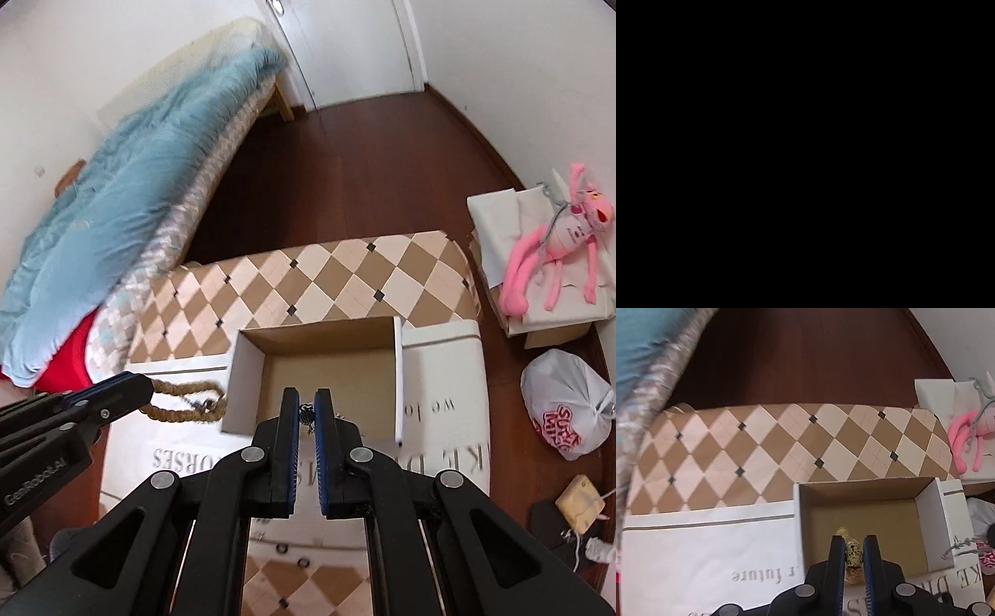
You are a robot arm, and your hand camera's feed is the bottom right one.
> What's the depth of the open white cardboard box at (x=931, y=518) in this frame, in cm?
The depth is 28.8 cm.
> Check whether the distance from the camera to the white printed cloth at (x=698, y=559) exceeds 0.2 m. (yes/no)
yes
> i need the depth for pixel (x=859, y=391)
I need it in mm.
Pixel (x=859, y=391) sits about 1067 mm away.
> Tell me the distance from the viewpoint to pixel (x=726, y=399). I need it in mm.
The camera is 1035 mm from pixel (x=726, y=399).
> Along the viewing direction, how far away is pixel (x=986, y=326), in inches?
About 27.7 in.
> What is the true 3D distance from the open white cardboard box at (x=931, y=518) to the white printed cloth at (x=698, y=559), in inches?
Best guess: 12.7 in.
